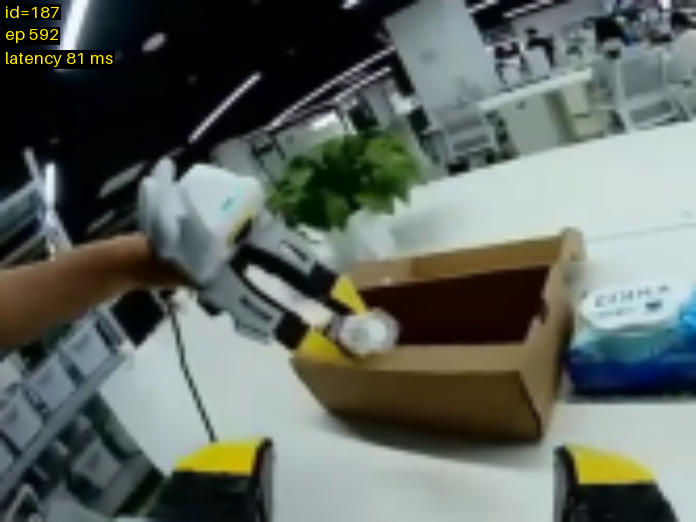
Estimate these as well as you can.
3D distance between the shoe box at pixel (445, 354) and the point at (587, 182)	0.52 m
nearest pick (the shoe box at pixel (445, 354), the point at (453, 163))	The shoe box at pixel (445, 354)
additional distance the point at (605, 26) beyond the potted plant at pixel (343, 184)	1.11 m
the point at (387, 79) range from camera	5.39 m
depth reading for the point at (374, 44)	5.25 m
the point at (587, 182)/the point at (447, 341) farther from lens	The point at (587, 182)
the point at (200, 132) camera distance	5.84 m
